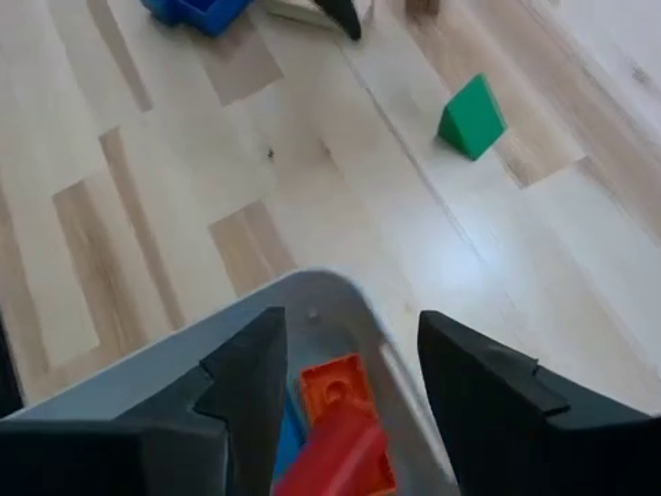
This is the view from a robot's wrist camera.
(1) Distance from camera to pixel <300, 79>: does it exceed 42 centimetres?
Solution: Nope.
(2) What's the depth to the white tray at <321, 296>? Answer in cm.
Solution: 20.1 centimetres.
(3) Distance from pixel <340, 239> to the white tray at <321, 296>? Answer in cm.
Solution: 7.3 centimetres.
(4) Tell me the distance between the camera and pixel <339, 265>. Answer in cm.
Solution: 26.3 centimetres.
(5) Estimate the distance from the camera to pixel <503, 243>. Answer in cm.
Solution: 25.7 centimetres.
(6) Estimate depth: pixel <340, 239>. Answer in cm.
Solution: 26.7 centimetres.
